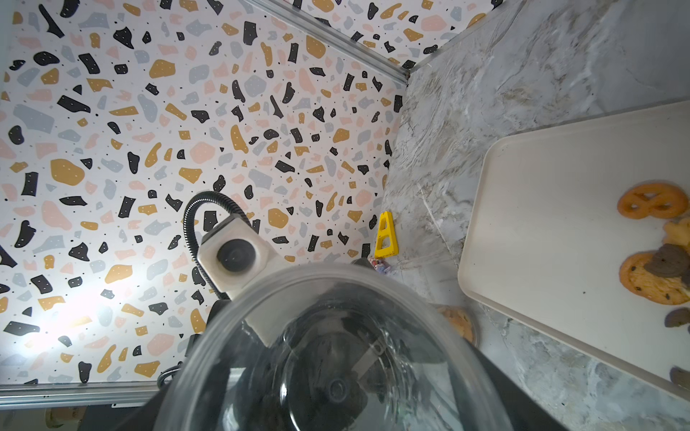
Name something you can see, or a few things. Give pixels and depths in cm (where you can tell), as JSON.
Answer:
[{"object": "cookies", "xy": [653, 278]}, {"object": "tray", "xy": [541, 223], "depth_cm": 35.2}]

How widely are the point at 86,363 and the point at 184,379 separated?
2.757 feet

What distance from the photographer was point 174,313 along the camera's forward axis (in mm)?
666

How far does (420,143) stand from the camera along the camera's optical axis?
65.5cm

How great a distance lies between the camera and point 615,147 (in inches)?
11.69

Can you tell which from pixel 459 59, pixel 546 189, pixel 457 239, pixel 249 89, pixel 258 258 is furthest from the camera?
pixel 249 89

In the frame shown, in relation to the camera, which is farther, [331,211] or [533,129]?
[331,211]

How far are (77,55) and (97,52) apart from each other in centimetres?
4.0

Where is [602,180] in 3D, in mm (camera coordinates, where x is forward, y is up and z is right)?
(301, 39, 328)

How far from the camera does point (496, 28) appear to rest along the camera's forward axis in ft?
1.648

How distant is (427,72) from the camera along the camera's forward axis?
27.28 inches

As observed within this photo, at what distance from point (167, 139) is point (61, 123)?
0.211m

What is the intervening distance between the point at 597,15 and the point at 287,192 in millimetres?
699

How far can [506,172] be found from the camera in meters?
0.415

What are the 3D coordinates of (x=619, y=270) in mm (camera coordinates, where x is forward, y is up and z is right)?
(273, -60, 316)

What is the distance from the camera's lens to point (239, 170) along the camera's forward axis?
27.55 inches

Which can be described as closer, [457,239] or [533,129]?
[533,129]

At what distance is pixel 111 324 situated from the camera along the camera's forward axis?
2.018 ft
